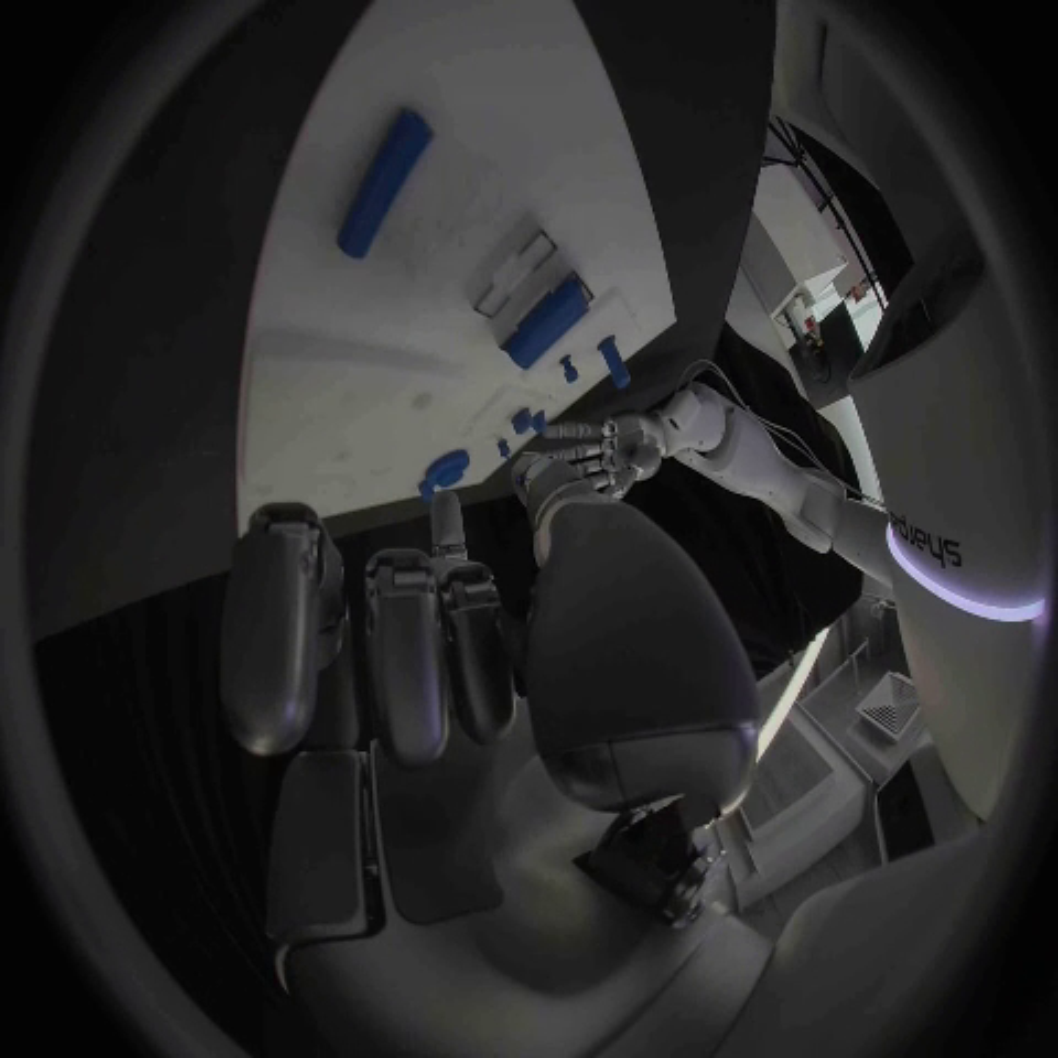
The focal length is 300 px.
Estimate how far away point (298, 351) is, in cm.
11.4
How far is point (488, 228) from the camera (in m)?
0.122
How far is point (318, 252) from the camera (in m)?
0.087
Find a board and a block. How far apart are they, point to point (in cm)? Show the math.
Board: at (441, 287), depth ≈ 14.3 cm
Block: at (547, 322), depth ≈ 17.7 cm
Difference across the image ≈ 6.2 cm
Depth difference = 17.7 - 14.3 = 3.4 cm
Distance = √(difference across the image² + depth difference²) = √(6.2² + 3.4²) = 7.1 cm
